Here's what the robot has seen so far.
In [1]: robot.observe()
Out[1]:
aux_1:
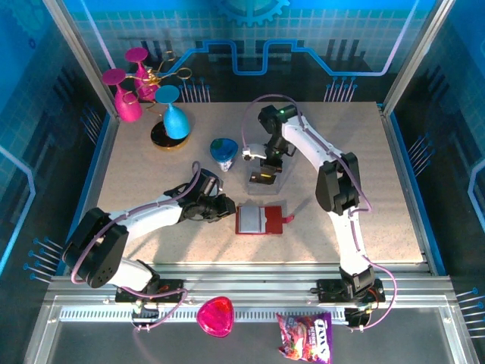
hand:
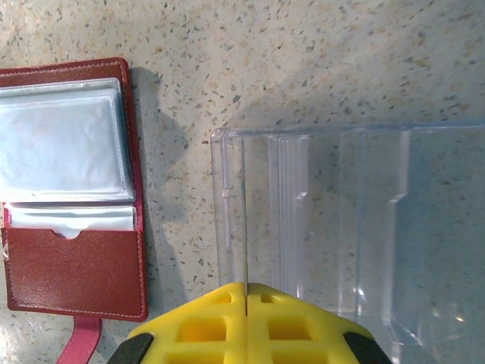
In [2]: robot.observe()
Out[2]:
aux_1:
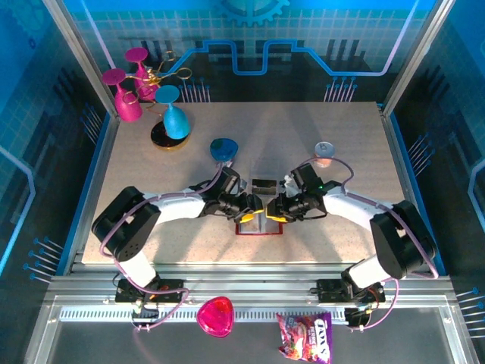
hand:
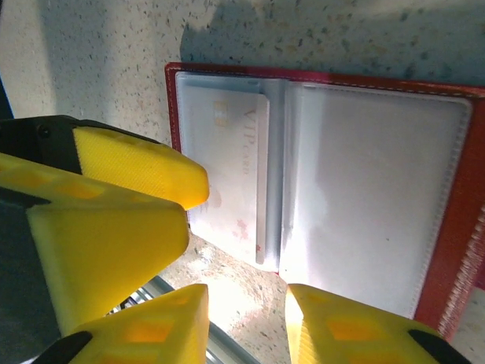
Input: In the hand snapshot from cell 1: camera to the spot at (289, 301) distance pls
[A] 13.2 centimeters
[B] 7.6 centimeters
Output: B
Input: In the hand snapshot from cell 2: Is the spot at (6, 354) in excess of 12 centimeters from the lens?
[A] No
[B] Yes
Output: A
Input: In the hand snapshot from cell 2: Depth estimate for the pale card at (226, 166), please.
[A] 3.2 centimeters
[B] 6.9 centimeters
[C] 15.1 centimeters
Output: C
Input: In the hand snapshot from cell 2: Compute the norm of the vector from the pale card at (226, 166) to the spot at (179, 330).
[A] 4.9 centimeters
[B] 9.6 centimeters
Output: B
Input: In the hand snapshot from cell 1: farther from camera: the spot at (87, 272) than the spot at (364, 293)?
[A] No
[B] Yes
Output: B
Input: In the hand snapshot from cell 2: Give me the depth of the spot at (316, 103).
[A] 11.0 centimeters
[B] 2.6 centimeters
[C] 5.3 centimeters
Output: A
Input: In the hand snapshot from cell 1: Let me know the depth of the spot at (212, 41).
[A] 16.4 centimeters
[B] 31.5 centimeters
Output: A
